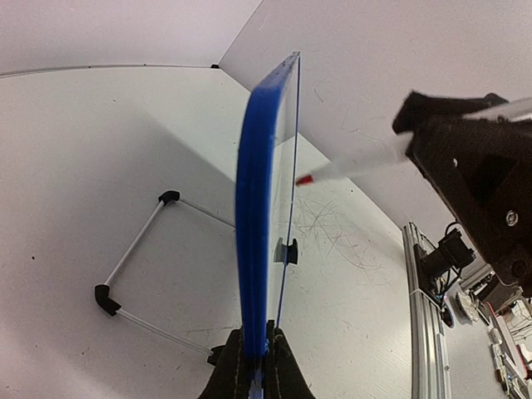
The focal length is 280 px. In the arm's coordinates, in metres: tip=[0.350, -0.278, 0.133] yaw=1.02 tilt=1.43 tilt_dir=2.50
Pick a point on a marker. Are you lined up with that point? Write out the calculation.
Marker: at (357, 160)
Going straight down, the gripper lands at: (159, 396)
Error right in the image ≈ 0.000 m
Error up in the image ≈ 0.035 m
Image right, in the arm's axes = (cos(yaw), sin(yaw)) = (cos(1.02), sin(1.02)) = (0.523, 0.852)
Image up, in the arm's axes = (-sin(yaw), cos(yaw)) = (-0.852, 0.523)
Move = error right × image right + error up × image up = 0.000 × (0.523, 0.852) + 0.035 × (-0.852, 0.523) = (-0.030, 0.018) m
New position = tip + move = (0.350, -0.278) + (-0.030, 0.018) = (0.320, -0.260) m
Distance to move = √((-0.030)² + 0.018²) = 0.035 m
Lined up (within 0.02 m)? 0.035 ≥ 0.02, so no
